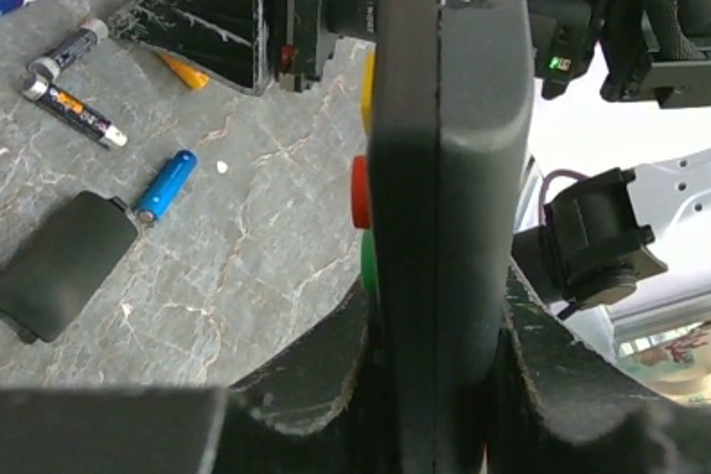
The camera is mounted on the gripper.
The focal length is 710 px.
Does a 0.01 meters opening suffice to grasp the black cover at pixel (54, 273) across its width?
no
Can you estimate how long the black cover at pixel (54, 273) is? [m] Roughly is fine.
0.06 meters
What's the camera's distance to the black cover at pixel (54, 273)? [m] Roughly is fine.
0.24 meters
